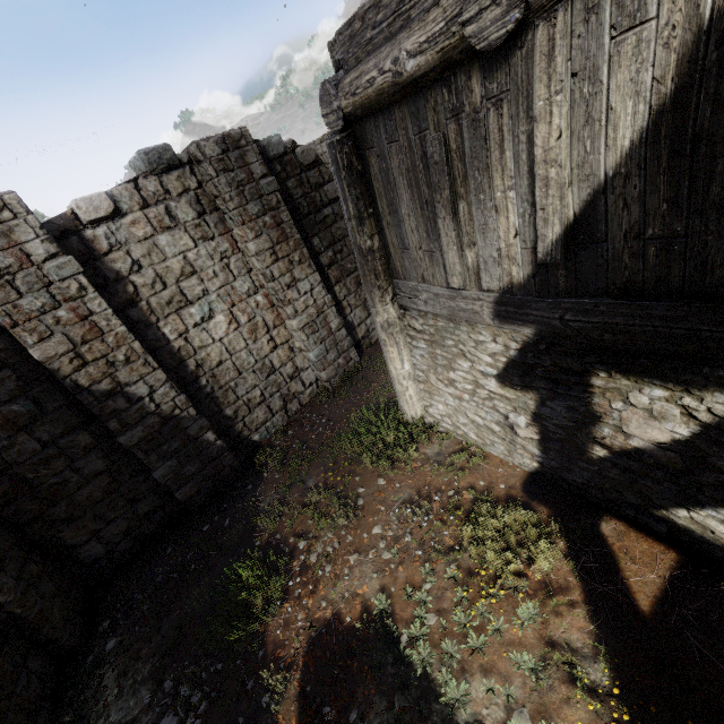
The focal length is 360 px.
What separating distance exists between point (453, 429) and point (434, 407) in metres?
0.48

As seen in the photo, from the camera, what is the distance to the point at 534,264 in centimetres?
335

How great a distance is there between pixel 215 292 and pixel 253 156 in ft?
9.86

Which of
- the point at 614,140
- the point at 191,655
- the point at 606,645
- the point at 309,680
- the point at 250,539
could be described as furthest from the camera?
the point at 250,539

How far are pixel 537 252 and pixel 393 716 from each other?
4657mm

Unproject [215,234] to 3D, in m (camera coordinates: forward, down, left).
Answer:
(7.74, -2.72, 3.13)

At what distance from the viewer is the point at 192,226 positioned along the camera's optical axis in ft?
24.3

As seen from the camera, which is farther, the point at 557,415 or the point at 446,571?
the point at 446,571

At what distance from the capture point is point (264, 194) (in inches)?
314

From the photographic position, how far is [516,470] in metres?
5.38

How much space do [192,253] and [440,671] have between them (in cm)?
788

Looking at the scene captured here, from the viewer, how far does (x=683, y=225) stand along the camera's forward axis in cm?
238

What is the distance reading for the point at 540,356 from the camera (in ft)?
12.7

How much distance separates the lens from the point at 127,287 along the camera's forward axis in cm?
676

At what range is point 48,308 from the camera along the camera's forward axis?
574 cm

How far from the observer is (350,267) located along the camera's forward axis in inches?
409

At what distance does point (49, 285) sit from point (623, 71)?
745cm

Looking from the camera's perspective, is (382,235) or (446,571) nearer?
(446,571)

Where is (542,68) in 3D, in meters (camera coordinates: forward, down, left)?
(2.53, -2.05, -1.26)

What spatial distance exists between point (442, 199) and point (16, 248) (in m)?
6.24

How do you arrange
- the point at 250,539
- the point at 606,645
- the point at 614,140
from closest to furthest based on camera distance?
the point at 614,140
the point at 606,645
the point at 250,539

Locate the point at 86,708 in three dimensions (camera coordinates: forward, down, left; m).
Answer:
(5.01, 4.80, 3.81)
